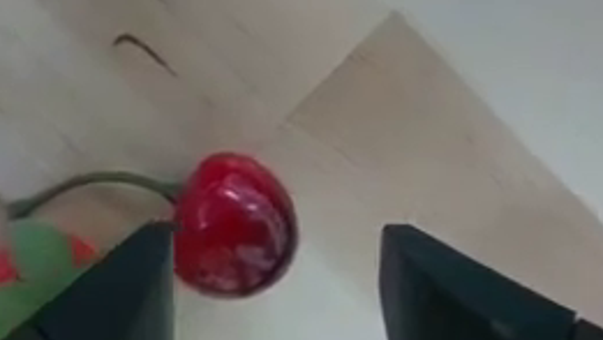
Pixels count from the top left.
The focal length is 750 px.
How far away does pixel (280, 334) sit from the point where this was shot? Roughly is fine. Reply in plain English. That's 154 mm.
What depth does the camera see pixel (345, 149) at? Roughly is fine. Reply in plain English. Looks like 144 mm.
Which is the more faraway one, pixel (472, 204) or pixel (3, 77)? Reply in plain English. pixel (472, 204)
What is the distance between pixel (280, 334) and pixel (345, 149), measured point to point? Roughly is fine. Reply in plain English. roughly 40 mm
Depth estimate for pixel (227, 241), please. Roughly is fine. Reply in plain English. Looks like 129 mm.
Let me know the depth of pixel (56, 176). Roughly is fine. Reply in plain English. Roughly 136 mm from the viewpoint.
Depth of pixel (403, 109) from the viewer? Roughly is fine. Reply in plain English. About 144 mm.
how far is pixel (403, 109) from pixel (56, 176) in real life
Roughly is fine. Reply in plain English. About 66 mm apart.
